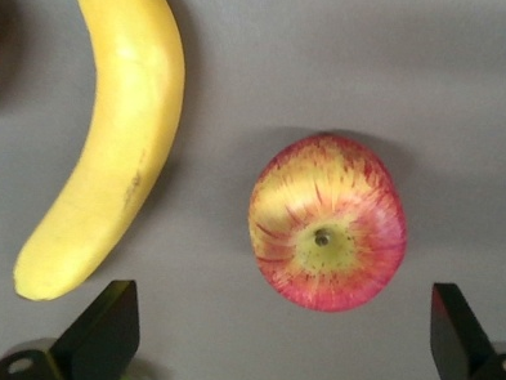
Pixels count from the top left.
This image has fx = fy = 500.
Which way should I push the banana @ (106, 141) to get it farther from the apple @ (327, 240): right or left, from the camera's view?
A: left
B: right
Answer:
A
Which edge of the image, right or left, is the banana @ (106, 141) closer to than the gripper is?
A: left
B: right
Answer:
A
